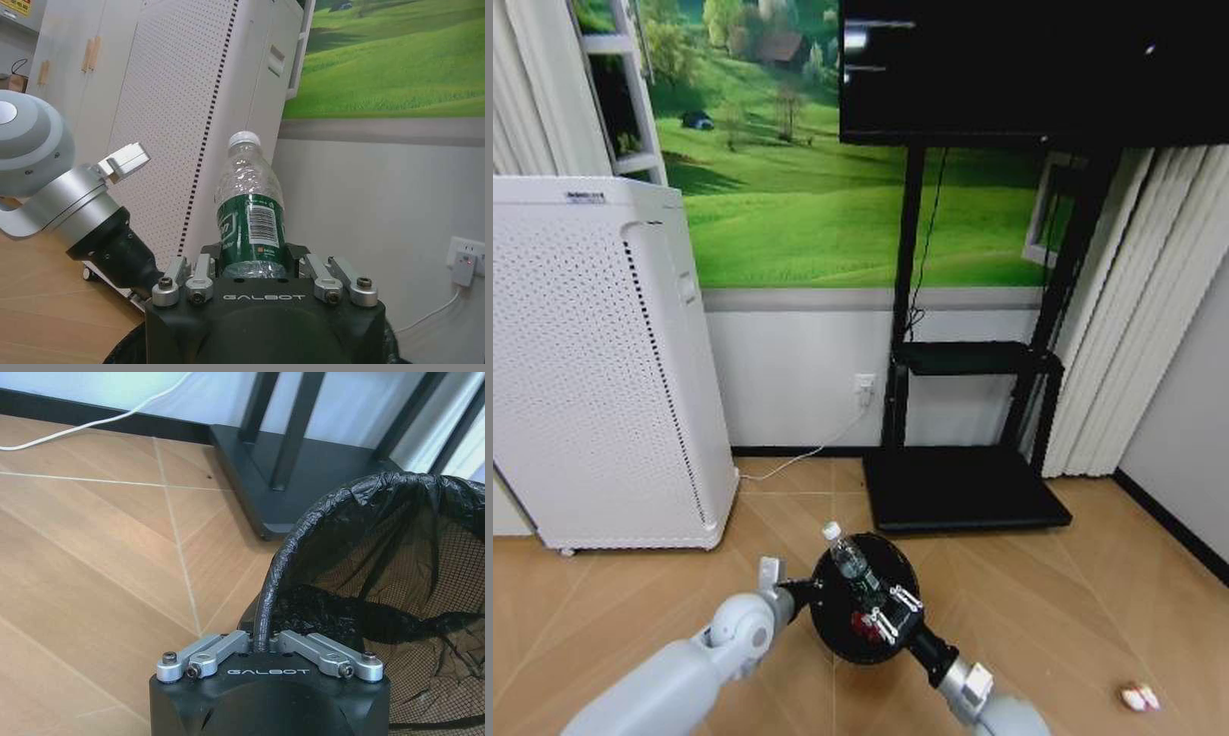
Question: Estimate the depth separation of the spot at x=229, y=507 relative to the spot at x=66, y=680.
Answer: ~36.1 cm

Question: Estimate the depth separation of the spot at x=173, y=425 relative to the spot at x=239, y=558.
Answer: ~21.3 cm

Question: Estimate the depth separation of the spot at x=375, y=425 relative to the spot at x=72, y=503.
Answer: ~47.7 cm

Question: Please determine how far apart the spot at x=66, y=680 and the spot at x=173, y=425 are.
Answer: ~70.2 cm

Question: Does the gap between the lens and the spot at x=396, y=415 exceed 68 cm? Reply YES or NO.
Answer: YES

